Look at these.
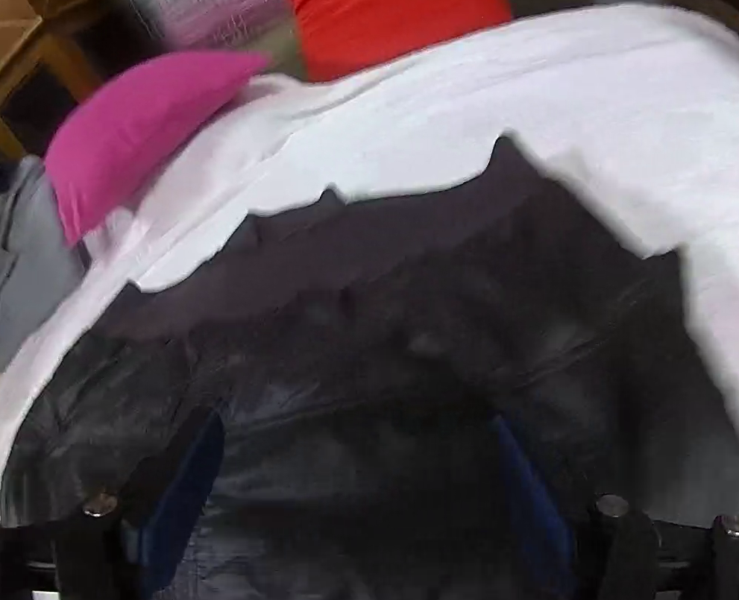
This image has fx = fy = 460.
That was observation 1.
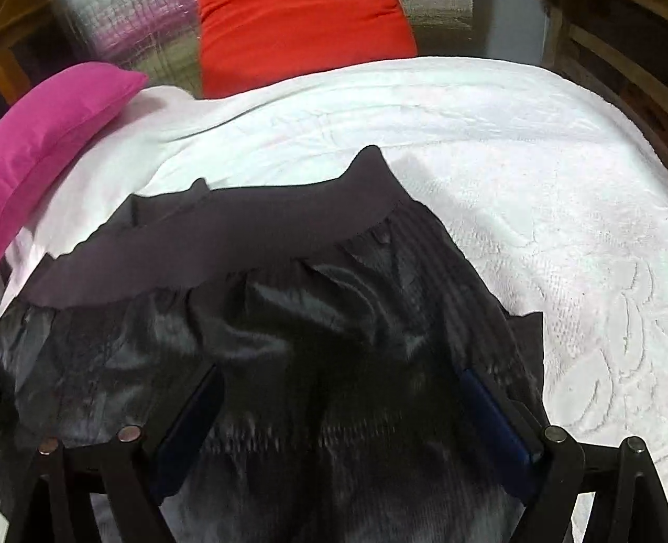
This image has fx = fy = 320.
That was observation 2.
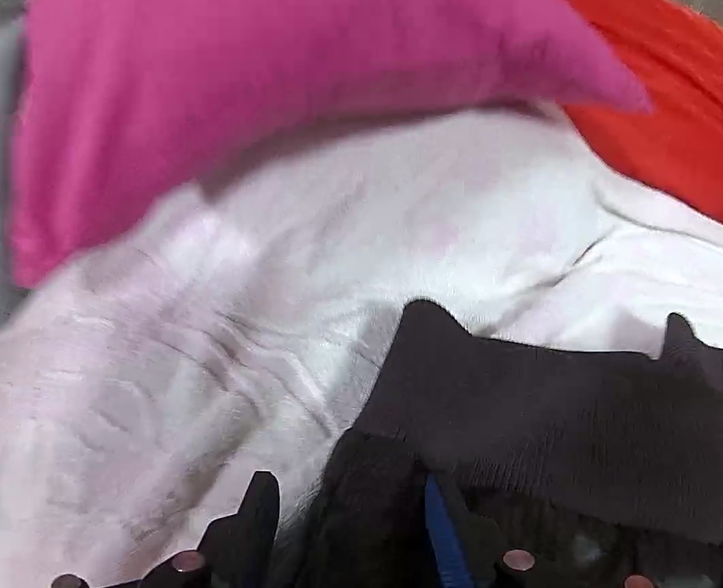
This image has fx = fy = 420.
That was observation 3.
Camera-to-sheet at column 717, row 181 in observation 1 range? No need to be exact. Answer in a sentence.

The picture puts the sheet at column 717, row 181 in observation 1 at a depth of 276 mm.

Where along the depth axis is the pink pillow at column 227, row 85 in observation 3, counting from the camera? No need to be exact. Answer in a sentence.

The estimated depth of the pink pillow at column 227, row 85 in observation 3 from the camera is 125 mm.

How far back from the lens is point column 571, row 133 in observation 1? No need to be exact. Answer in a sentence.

The distance between the camera and point column 571, row 133 in observation 1 comes out to 381 mm.

